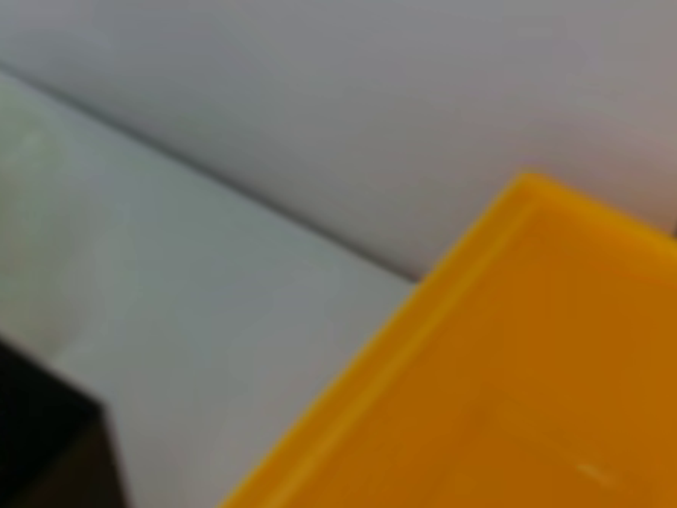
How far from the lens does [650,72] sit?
299mm

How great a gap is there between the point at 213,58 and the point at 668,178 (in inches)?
7.86

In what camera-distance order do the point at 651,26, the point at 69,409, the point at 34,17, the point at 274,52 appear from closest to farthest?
the point at 69,409, the point at 651,26, the point at 274,52, the point at 34,17

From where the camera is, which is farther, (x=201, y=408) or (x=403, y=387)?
(x=201, y=408)

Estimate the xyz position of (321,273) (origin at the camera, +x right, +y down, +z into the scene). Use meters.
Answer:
(-0.008, 0.009, 0.429)

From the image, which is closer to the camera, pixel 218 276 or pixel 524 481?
pixel 524 481

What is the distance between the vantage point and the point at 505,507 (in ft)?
1.144

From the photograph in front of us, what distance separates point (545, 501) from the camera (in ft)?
1.154

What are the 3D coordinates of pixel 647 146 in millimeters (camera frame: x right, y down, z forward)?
(105, -37, 317)

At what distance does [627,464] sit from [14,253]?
0.278 meters

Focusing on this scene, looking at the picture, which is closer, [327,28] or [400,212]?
[327,28]

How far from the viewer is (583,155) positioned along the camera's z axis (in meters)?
0.334

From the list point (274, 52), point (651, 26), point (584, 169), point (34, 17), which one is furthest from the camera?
point (34, 17)

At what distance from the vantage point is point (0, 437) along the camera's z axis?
302mm

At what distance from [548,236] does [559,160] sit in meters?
0.045

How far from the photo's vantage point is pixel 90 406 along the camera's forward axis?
0.794 ft

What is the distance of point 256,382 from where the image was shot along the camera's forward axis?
38.5 cm

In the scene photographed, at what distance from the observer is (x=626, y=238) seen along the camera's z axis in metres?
0.292

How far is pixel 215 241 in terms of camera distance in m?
0.438

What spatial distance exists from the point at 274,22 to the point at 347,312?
13.1 cm

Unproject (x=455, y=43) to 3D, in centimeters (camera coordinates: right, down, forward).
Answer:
(4.2, -7.6, 33.4)

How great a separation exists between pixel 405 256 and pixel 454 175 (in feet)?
0.206

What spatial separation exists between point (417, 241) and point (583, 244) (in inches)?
4.78
